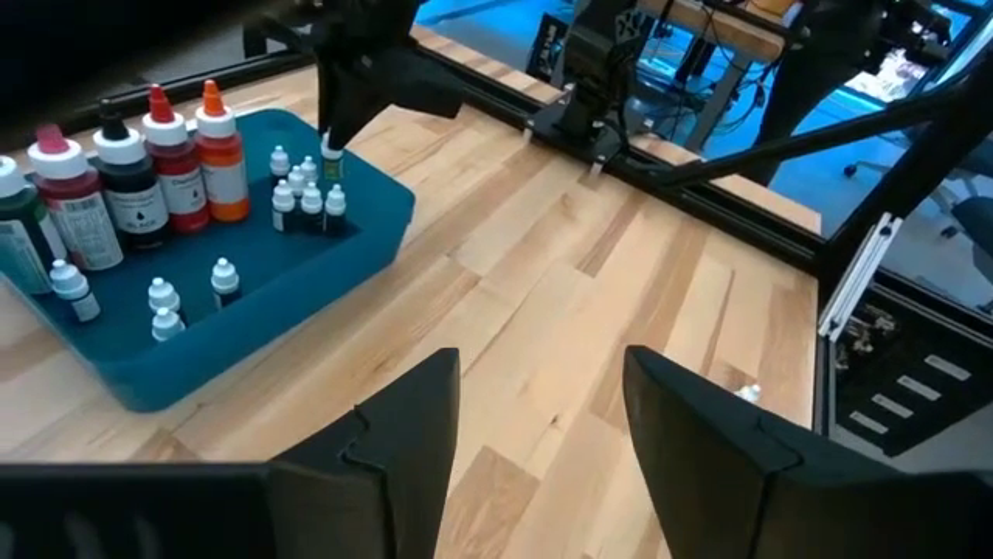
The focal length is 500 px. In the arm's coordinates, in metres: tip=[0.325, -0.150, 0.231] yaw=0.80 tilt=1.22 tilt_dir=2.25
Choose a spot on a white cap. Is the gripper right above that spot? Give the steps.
White cap: at (225, 274)
Spot straight below the gripper: below the image
Error right in the image: about -0.151 m
Error up in the image: about 0.200 m
Image right, in the arm's axes = (cos(yaw), sin(yaw)) = (cos(0.80), sin(0.80)) = (0.697, 0.717)
Image up, in the arm's axes = (-sin(yaw), cos(yaw)) = (-0.717, 0.697)
Move = error right * image right + error up * image up = -0.151 * (0.697, 0.717) + 0.200 * (-0.717, 0.697) = (-0.249, 0.031) m
Target = tip + move = (0.325, -0.150) + (-0.249, 0.031) = (0.076, -0.119) m
Distance to move = sqrt((-0.249)^2 + 0.031^2) = 0.251 m
Lined up (within 0.02 m)? 0.251 >= 0.02, so no
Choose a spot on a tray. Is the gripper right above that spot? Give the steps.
Tray: at (301, 269)
Spot straight below the gripper: below the image
Error right in the image: about -0.099 m
Error up in the image: about 0.197 m
Image right, in the arm's axes = (cos(yaw), sin(yaw)) = (cos(0.80), sin(0.80)) = (0.697, 0.717)
Image up, in the arm's axes = (-sin(yaw), cos(yaw)) = (-0.717, 0.697)
Move = error right * image right + error up * image up = -0.099 * (0.697, 0.717) + 0.197 * (-0.717, 0.697) = (-0.210, 0.066) m
Target = tip + move = (0.325, -0.150) + (-0.210, 0.066) = (0.115, -0.084) m
Distance to move = sqrt((-0.210)^2 + 0.066^2) = 0.220 m
Lined up (within 0.02 m)? 0.220 >= 0.02, so no
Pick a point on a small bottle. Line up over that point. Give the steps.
Small bottle: at (70, 286)
Spot straight below the gripper: below the image
Error right in the image: about -0.237 m
Error up in the image: about 0.172 m
Image right, in the arm's axes = (cos(yaw), sin(yaw)) = (cos(0.80), sin(0.80)) = (0.697, 0.717)
Image up, in the arm's axes = (-sin(yaw), cos(yaw)) = (-0.717, 0.697)
Move = error right * image right + error up * image up = -0.237 * (0.697, 0.717) + 0.172 * (-0.717, 0.697) = (-0.289, -0.050) m
Target = tip + move = (0.325, -0.150) + (-0.289, -0.050) = (0.036, -0.200) m
Distance to move = sqrt((-0.289)^2 + (-0.050)^2) = 0.293 m
Lined up before the move (within 0.02 m)? 0.293 >= 0.02, so no
